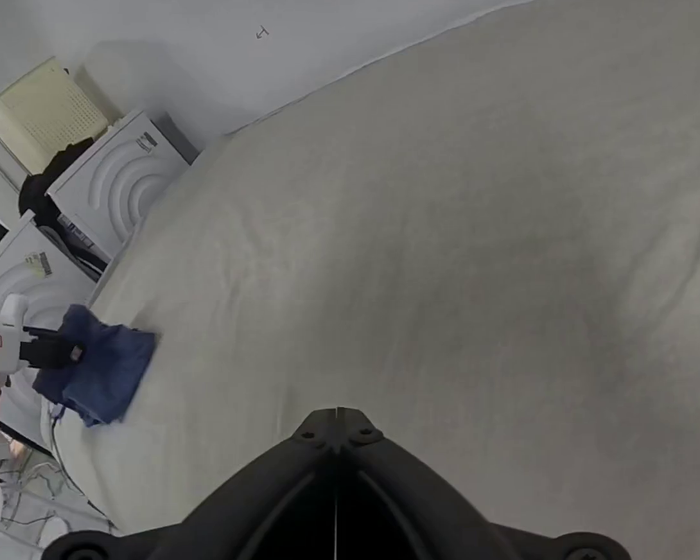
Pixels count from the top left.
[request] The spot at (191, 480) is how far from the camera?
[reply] 28.8cm.
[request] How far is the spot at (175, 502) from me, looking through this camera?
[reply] 28.0cm.
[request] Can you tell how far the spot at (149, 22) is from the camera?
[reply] 102.3cm.
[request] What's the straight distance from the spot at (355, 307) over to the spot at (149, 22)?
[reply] 145.0cm.
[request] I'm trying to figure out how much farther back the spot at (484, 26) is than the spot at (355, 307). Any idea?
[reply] 33.6cm.
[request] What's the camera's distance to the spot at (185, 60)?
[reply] 114.6cm.
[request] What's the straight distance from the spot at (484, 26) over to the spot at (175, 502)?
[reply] 98.4cm.
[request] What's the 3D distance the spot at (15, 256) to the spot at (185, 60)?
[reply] 94.2cm.
